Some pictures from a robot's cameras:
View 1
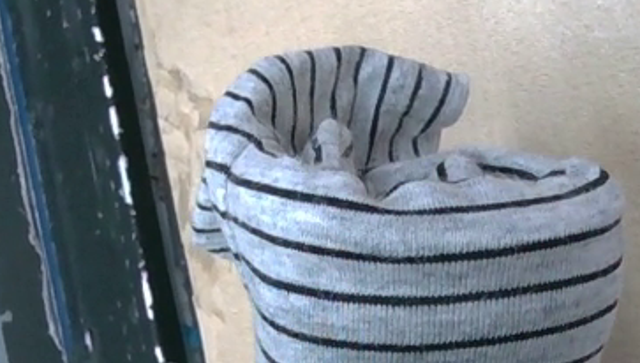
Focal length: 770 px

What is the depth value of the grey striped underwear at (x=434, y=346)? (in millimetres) About 89 millimeters.
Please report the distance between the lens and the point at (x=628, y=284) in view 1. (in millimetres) Approximately 179 millimeters.
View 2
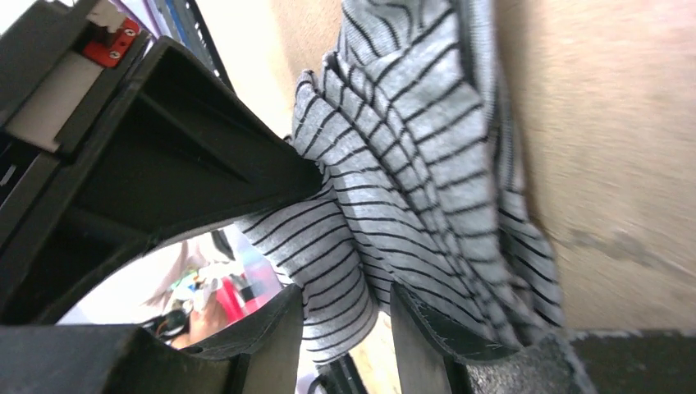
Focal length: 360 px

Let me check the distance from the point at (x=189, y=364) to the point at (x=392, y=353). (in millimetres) They're about 180 millimeters apart.
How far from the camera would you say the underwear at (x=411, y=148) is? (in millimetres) Roughly 99 millimeters.
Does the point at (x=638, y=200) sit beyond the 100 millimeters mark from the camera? No
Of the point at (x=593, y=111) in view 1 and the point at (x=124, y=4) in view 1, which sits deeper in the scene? The point at (x=124, y=4) in view 1 lies farther out.
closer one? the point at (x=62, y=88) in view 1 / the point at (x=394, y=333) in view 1 The point at (x=394, y=333) in view 1, I think.
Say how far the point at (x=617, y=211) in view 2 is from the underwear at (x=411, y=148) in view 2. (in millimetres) About 50 millimeters apart.
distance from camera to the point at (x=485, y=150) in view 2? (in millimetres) I'd estimate 79 millimeters.
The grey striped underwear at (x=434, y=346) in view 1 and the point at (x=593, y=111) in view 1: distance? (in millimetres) Just about 115 millimeters.
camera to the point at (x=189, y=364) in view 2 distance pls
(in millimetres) Roughly 43 millimeters.
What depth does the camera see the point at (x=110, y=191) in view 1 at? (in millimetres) Maybe 319 millimeters.
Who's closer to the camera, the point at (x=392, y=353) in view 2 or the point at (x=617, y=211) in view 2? That's the point at (x=617, y=211) in view 2.
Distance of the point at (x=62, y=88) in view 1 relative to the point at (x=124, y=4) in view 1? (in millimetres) Estimated: 50 millimeters.
